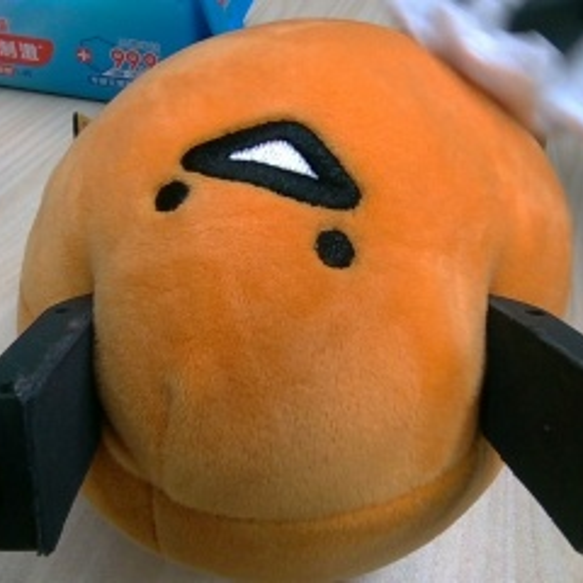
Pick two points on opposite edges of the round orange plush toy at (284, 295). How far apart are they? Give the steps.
Actual span ≈ 8.3 cm
Edges: (43, 197), (479, 375)
Span in pixels = √((479 − 43)² + (375 − 197)²) = 471 px
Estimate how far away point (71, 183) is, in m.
0.093
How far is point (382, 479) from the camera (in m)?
0.073
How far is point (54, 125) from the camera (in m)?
0.242
